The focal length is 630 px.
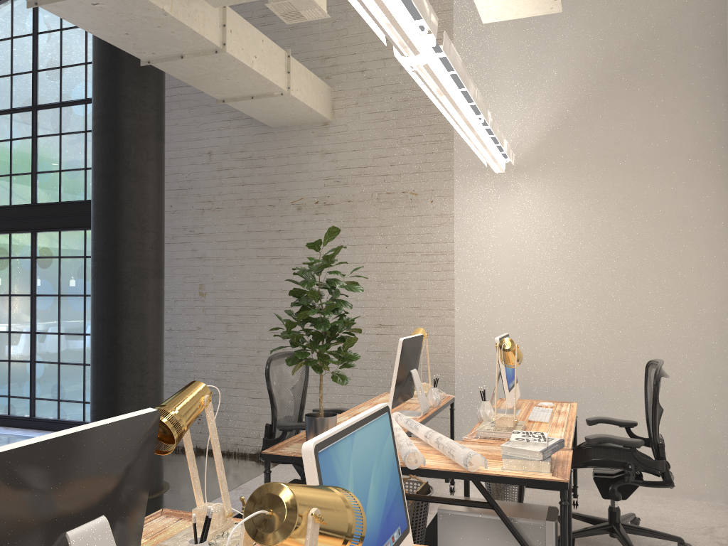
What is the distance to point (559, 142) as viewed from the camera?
4.89 metres

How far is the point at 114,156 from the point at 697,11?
172 inches

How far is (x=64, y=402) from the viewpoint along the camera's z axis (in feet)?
22.7

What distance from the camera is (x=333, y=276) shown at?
18.1 feet

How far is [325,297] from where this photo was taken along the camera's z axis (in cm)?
554

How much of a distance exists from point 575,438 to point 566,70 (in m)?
2.77

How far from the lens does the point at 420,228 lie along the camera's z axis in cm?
526

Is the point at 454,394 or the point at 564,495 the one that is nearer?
the point at 564,495

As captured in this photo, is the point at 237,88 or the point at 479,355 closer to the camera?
the point at 237,88

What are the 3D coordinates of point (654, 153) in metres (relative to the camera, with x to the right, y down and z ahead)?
(2.15, -0.96, 4.66)

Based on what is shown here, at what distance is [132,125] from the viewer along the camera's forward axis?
15.1 ft

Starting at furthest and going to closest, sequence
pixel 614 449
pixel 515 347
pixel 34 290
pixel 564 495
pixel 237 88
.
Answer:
1. pixel 34 290
2. pixel 237 88
3. pixel 614 449
4. pixel 515 347
5. pixel 564 495

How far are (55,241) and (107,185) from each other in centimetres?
289

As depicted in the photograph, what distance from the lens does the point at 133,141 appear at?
4.62 meters

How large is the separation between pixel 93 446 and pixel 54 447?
10cm

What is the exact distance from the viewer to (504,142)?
416 centimetres

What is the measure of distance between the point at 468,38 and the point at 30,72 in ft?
16.6

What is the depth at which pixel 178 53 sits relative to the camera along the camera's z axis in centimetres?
397

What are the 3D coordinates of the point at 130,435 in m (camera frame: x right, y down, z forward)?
(-0.54, 0.35, 1.45)

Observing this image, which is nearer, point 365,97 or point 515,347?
point 515,347

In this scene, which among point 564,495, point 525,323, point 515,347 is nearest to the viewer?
point 564,495

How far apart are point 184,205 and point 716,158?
178 inches

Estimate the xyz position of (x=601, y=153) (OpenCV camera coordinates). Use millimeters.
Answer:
(1799, -983, 4782)
